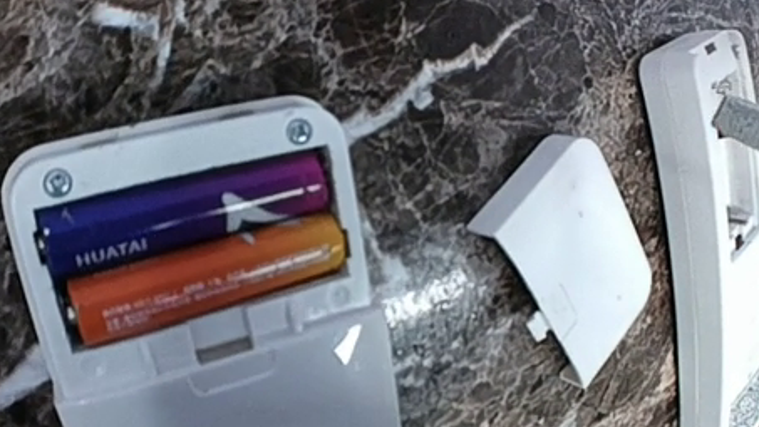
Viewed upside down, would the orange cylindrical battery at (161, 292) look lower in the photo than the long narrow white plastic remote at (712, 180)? no
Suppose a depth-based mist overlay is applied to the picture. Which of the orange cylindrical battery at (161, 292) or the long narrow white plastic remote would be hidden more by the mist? the long narrow white plastic remote
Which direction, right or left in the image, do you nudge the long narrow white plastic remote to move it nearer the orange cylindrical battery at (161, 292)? left
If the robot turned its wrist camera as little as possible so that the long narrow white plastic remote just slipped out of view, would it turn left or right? left
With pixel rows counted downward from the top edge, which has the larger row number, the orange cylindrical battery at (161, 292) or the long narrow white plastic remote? the orange cylindrical battery
